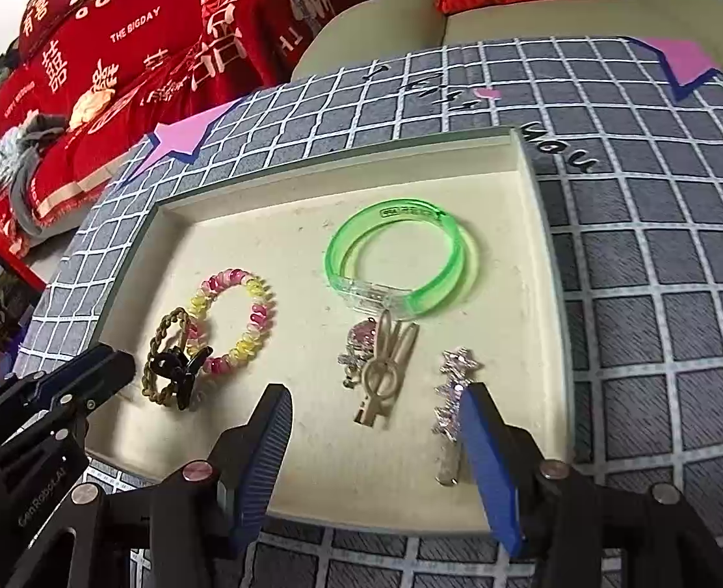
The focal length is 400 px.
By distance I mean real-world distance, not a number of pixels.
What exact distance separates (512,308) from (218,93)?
0.866m

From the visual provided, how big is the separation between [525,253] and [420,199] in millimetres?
77

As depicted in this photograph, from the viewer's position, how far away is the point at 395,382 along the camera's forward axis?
18.3 centimetres

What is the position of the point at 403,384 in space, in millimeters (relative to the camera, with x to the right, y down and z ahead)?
(20, 42, 184)

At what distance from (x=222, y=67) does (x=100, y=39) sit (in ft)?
3.778

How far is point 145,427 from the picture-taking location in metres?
0.222

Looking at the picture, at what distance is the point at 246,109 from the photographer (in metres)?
0.426

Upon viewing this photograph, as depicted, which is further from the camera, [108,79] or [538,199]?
[108,79]

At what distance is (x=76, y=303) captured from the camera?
0.341m

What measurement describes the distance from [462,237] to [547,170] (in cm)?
7.9

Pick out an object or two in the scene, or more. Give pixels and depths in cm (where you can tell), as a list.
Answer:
- small pink charm (355,347): 19.3 cm
- gold rabbit-ear clip (384,377): 18.7 cm
- rhinestone hair clip (452,403)
- shallow cream tray (544,239): 16.8 cm
- green bangle (403,255)

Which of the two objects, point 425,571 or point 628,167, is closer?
point 425,571

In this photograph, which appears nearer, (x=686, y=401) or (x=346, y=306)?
(x=686, y=401)

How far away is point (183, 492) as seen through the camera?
6.9 cm

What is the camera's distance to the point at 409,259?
0.725ft

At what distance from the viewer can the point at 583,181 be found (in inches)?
8.39

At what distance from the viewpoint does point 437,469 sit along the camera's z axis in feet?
0.517

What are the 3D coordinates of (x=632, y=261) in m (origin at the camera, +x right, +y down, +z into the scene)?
(0.143, -0.017, 0.176)
